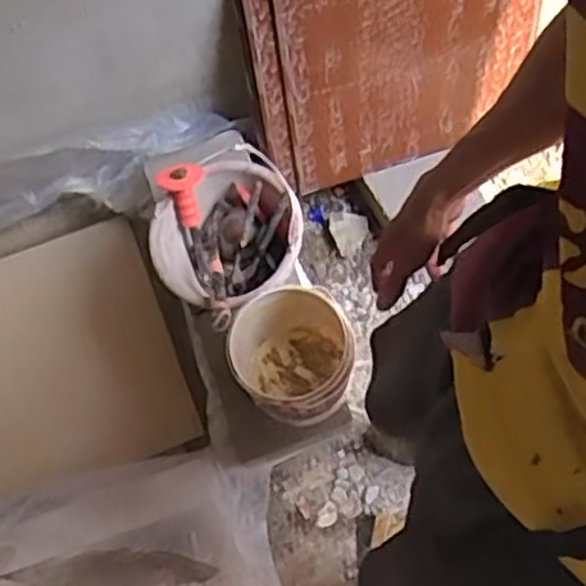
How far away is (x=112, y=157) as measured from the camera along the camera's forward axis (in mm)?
1629

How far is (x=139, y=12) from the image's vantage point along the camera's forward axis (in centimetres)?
132.3

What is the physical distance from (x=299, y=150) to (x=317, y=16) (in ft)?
1.011

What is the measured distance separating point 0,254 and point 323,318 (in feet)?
2.585

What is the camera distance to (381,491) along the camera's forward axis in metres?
1.610

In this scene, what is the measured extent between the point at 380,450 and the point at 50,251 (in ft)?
2.754

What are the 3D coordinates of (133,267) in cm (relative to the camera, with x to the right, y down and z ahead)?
(-35.6, -5.8, 179.5)

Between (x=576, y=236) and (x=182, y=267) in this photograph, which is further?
(x=182, y=267)

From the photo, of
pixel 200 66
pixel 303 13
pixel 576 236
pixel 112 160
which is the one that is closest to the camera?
pixel 576 236

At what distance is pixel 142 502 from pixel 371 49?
91.9 cm

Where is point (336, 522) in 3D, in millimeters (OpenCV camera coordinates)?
(87, 456, 1598)

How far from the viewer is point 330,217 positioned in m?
1.804

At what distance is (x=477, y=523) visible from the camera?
0.667 metres

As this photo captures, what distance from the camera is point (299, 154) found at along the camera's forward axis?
161.1 centimetres

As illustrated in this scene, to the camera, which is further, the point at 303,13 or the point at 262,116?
the point at 262,116

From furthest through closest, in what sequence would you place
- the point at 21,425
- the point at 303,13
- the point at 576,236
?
1. the point at 21,425
2. the point at 303,13
3. the point at 576,236

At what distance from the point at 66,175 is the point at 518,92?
118.1 cm

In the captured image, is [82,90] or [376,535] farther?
[376,535]

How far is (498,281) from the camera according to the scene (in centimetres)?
61.3

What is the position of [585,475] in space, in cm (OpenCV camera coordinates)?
(19.5, 12.1, 52.9)

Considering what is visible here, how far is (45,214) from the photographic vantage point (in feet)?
5.683

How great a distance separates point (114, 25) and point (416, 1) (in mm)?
531

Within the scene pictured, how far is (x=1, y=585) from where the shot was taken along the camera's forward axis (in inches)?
56.55
